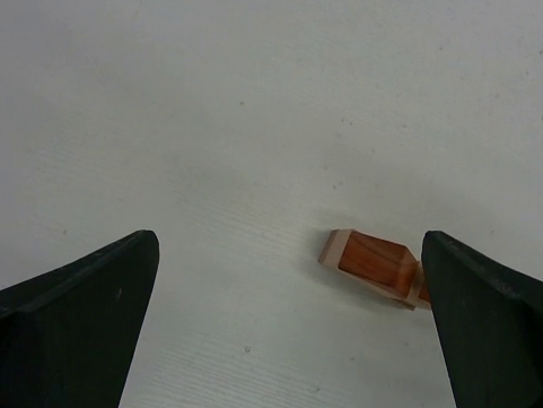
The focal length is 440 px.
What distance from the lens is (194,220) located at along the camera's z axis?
1.110ft

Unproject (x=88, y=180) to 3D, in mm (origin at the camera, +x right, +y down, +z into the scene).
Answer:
(-130, -17, 324)

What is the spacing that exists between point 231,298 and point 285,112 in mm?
155

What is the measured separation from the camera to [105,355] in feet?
0.383

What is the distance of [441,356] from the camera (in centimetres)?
37.7

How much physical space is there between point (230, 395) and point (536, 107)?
40.2 centimetres

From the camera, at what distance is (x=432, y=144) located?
39.7 centimetres

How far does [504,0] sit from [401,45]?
144 mm

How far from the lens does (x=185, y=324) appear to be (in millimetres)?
329

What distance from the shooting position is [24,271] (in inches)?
12.18

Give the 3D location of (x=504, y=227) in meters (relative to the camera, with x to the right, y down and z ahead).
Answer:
(0.225, 0.023, 0.408)

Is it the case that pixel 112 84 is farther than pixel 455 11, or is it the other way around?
pixel 455 11

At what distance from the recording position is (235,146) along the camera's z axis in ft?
1.154

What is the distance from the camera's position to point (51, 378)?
0.094 metres

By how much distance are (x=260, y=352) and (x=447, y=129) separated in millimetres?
261

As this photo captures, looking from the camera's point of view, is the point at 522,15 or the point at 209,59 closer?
the point at 209,59

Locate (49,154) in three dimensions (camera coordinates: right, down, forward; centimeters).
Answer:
(-15.5, -3.5, 32.0)

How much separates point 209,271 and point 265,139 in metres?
0.113

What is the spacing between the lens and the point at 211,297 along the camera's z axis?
0.336 meters

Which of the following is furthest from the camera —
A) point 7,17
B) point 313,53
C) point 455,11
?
point 455,11

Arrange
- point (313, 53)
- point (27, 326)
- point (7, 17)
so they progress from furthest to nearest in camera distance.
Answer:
point (313, 53) > point (7, 17) > point (27, 326)

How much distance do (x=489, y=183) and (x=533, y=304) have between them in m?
0.369
